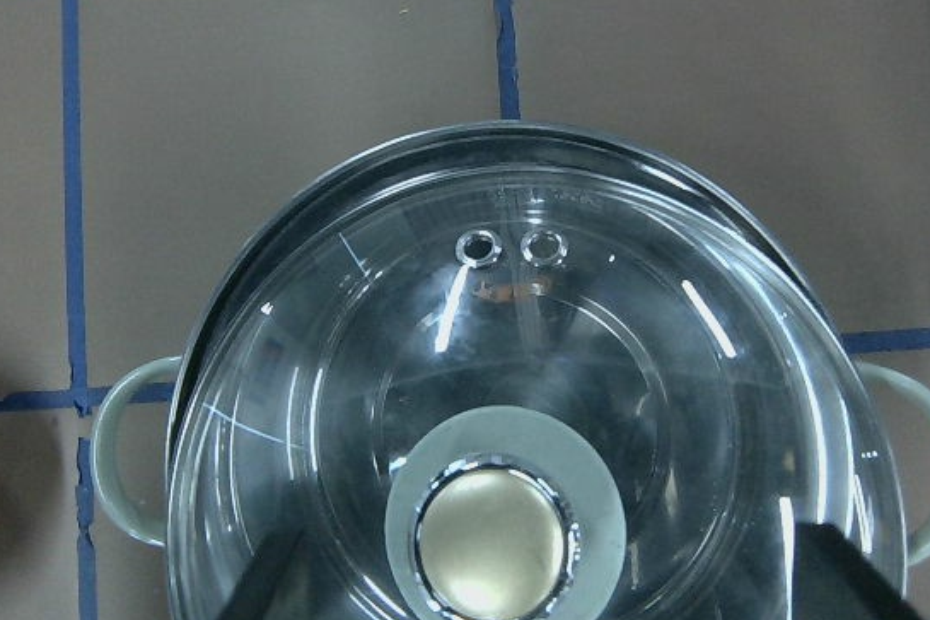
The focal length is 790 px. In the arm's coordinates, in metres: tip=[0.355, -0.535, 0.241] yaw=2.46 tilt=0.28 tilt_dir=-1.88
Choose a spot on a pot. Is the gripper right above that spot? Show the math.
Pot: at (483, 484)
Spot straight below the gripper: (550, 507)
Gap right in the picture ≈ -0.018 m
Gap up in the picture ≈ 0.006 m
Picture right, in the arm's axes = (cos(yaw), sin(yaw)) = (cos(2.46), sin(2.46)) = (-0.777, 0.630)
Picture up, in the arm's axes = (-sin(yaw), cos(yaw)) = (-0.630, -0.777)
Move = gap right × picture right + gap up × picture up = -0.018 × (-0.777, 0.630) + 0.006 × (-0.630, -0.777) = (0.010, -0.016) m
Target = tip + move = (0.355, -0.535) + (0.010, -0.016) = (0.365, -0.551) m
Distance to move = √(0.010² + (-0.016)²) = 0.019 m
Lined up (within 0.02 m)? 0.019 < 0.02, so yes
